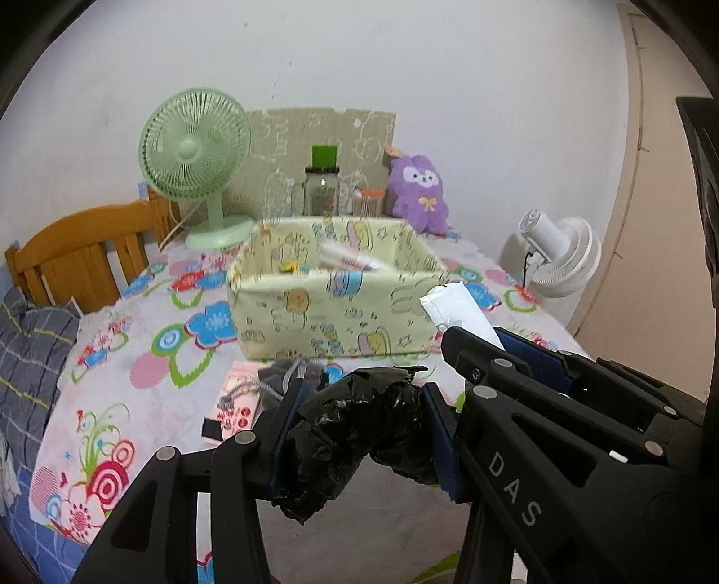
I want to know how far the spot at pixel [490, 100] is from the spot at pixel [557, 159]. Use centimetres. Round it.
35
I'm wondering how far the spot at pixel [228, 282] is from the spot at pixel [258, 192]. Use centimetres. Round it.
52
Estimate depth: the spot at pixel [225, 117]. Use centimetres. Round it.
33
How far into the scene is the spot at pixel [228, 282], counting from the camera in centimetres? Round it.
20
